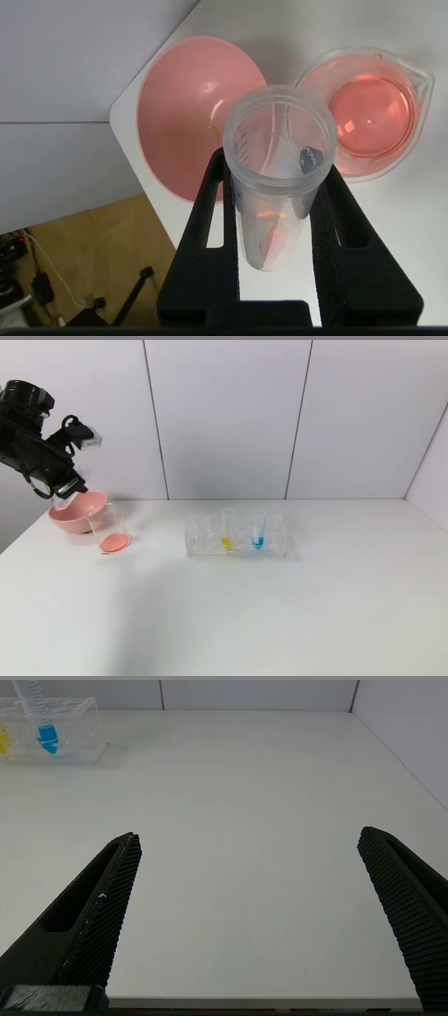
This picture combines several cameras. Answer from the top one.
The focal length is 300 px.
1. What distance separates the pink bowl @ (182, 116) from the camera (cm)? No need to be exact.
About 34 centimetres
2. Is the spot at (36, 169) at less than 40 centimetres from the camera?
No
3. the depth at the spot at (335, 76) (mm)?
About 274 millimetres
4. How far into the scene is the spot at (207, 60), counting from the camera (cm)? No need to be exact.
About 29 centimetres
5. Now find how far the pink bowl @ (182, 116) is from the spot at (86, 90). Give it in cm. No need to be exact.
About 13 centimetres
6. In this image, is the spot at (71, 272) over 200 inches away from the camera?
No
